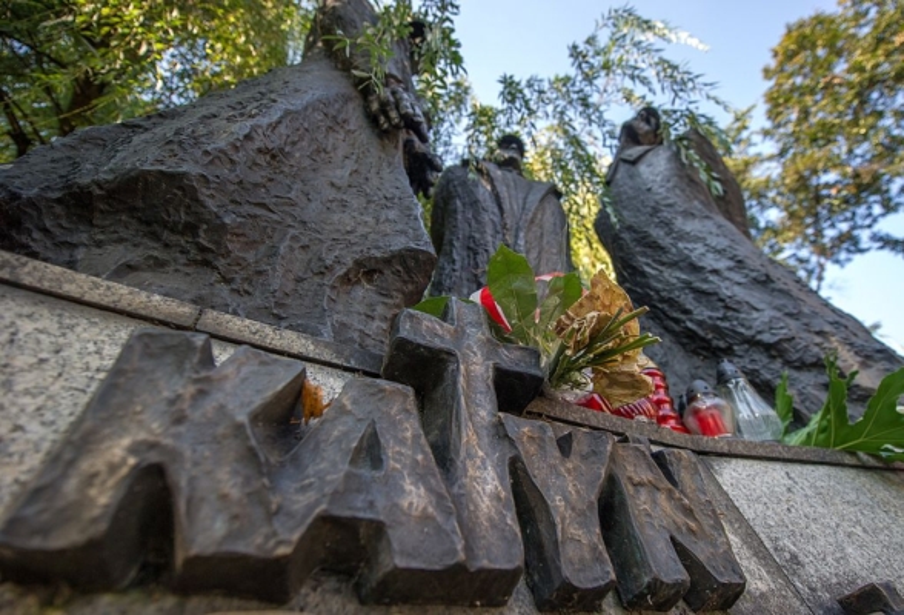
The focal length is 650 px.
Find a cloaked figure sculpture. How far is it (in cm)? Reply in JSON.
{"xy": [721, 280], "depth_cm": 239.8}
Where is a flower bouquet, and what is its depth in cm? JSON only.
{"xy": [568, 329], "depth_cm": 118.8}
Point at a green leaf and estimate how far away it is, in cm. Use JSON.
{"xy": [866, 428], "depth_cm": 146.5}
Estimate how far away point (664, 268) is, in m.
2.58
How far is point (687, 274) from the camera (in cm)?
249.6
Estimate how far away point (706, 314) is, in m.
2.37
